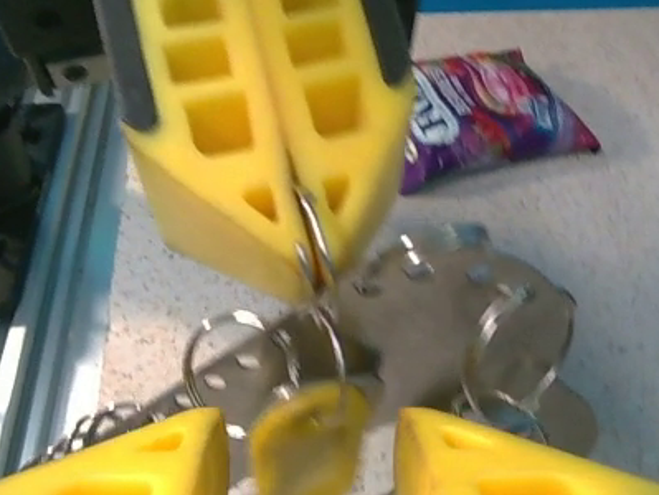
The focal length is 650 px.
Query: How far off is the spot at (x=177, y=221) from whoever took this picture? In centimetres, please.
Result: 11.0 cm
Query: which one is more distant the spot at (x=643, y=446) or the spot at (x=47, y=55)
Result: The spot at (x=643, y=446)
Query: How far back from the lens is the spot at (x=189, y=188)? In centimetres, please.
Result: 10.2 cm
